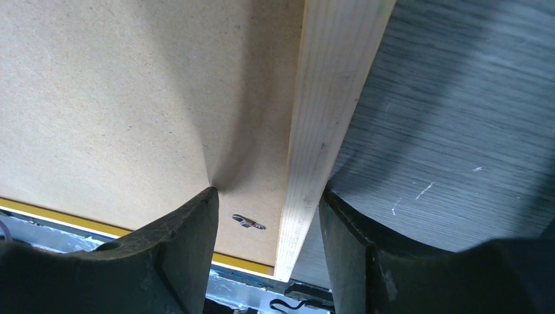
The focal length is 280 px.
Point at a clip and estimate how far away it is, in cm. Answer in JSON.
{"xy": [249, 223], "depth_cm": 19.9}
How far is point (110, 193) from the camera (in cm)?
21.9
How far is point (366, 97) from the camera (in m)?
0.088
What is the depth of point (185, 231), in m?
0.092
